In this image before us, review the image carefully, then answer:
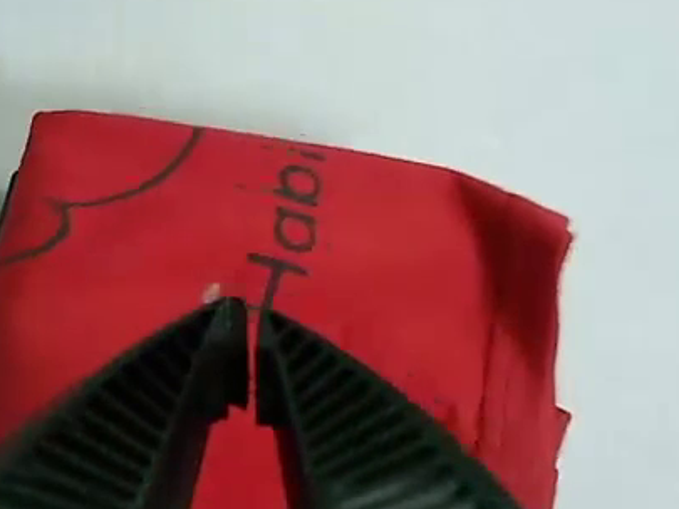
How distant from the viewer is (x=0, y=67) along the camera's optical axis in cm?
25.5

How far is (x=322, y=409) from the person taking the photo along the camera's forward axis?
0.104 m

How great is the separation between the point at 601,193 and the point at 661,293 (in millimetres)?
50

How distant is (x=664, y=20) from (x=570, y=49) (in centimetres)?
5.6

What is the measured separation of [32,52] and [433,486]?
9.00 inches

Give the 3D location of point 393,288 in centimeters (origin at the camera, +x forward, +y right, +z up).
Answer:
(21.9, 1.5, -1.0)

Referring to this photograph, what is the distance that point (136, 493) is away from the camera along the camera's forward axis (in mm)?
88

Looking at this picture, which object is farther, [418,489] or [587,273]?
[587,273]

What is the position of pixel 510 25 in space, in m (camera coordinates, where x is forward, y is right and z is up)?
(0.328, 0.074, 0.099)

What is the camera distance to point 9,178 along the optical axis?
251 millimetres

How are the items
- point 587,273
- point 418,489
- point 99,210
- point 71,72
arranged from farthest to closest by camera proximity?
point 587,273 > point 71,72 > point 99,210 > point 418,489

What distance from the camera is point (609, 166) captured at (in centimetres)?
33.4

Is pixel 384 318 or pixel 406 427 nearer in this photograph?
pixel 406 427

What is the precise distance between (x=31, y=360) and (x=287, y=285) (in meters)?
0.068

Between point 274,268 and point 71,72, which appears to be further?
point 71,72

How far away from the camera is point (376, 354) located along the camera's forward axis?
0.699 ft

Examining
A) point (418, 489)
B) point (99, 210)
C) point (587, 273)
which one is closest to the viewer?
point (418, 489)

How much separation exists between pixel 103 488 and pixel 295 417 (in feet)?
0.086

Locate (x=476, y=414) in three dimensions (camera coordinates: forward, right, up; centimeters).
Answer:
(22.1, 3.9, -4.5)

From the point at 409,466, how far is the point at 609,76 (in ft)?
0.955

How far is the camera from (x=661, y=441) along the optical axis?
1.061 feet

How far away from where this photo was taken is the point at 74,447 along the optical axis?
9.4 centimetres

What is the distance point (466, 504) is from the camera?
8.8cm
